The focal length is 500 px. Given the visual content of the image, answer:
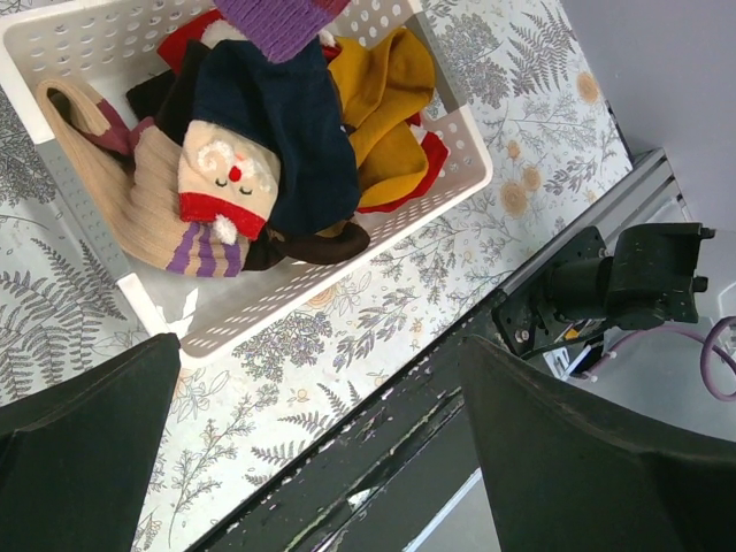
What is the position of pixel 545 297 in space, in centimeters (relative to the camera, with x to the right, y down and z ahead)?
(18.5, 2.2, 53.6)

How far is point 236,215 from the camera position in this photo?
0.304 metres

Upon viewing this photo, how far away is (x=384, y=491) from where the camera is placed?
0.416 m

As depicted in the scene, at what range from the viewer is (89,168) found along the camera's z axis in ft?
0.913

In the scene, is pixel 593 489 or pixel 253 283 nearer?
pixel 593 489

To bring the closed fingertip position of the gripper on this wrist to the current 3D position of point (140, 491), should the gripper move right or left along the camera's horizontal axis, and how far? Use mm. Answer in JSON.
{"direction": "left", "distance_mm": 41}

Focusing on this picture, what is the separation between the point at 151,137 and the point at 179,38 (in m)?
0.086

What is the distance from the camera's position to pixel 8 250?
0.293 m

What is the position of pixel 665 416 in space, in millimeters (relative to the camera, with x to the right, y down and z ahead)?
(371, 177, 647)

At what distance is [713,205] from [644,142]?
126mm

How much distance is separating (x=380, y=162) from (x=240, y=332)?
0.562 feet

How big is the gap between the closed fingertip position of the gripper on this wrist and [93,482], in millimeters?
72

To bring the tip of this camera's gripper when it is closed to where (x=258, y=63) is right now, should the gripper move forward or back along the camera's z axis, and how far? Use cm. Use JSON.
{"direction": "forward", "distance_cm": 12.8}

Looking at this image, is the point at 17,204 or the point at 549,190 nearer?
the point at 17,204

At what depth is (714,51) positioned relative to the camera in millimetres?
625

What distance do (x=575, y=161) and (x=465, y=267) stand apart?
231 millimetres

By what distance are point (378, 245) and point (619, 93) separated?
542 millimetres

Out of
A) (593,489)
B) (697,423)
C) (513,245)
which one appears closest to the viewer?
(593,489)

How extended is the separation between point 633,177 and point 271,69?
1.837 ft

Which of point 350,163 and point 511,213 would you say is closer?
point 350,163

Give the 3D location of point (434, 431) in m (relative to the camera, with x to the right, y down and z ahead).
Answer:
(0.059, 0.142, 0.454)

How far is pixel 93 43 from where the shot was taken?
0.940ft

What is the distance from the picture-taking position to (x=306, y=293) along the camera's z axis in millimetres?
309

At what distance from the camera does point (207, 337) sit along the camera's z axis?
31.4 centimetres

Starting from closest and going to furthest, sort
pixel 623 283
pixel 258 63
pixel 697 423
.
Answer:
1. pixel 258 63
2. pixel 623 283
3. pixel 697 423

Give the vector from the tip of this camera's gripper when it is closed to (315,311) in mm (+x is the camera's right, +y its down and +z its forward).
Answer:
(-29, 8, 256)

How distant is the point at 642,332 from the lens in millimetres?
638
